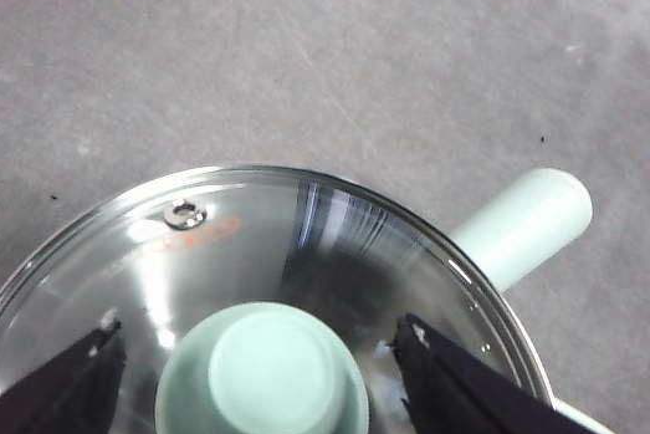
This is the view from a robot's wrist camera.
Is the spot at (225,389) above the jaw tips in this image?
No.
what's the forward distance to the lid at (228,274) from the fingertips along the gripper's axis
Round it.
About 6 cm.
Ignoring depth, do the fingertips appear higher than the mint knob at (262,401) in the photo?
Yes.
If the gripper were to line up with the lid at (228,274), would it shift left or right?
Easy: left.
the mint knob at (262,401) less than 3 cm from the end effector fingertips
yes
